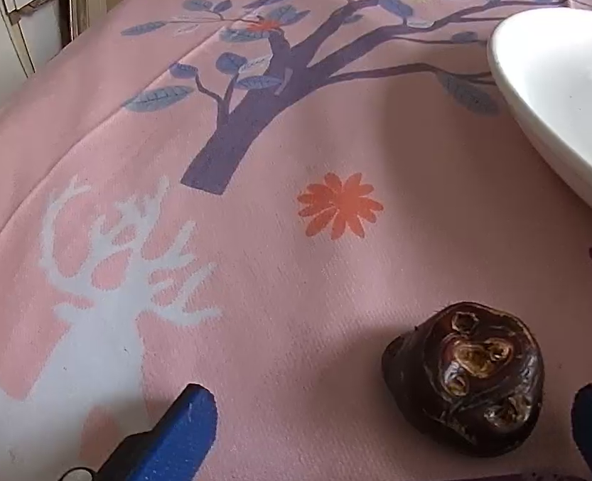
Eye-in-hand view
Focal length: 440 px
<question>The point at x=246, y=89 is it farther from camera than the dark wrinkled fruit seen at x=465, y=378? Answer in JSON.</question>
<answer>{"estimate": true}</answer>
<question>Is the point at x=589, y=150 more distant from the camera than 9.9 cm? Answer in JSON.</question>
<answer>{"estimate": true}</answer>
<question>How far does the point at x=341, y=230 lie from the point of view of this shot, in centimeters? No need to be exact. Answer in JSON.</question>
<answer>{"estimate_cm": 16}</answer>
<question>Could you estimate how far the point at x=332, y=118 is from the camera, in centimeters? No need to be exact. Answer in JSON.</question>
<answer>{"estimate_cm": 20}</answer>
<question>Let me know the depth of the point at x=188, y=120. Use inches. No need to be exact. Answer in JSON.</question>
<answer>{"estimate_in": 9}</answer>
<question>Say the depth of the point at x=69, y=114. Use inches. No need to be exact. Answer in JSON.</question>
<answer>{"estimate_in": 10}</answer>
